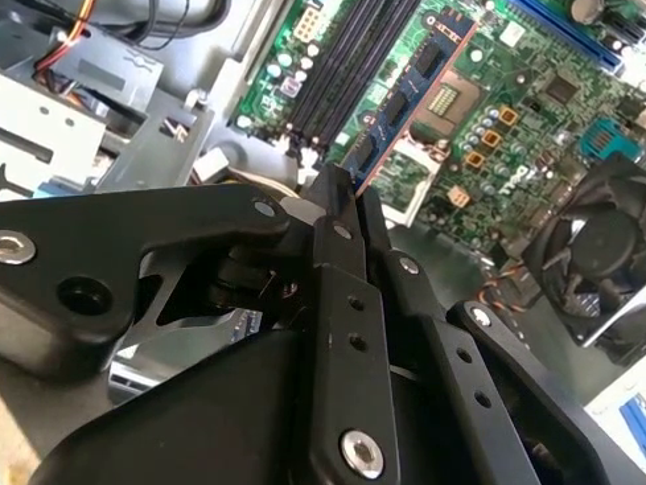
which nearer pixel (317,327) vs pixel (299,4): pixel (317,327)
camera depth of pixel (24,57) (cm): 28.5
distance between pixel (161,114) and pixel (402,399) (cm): 27.9
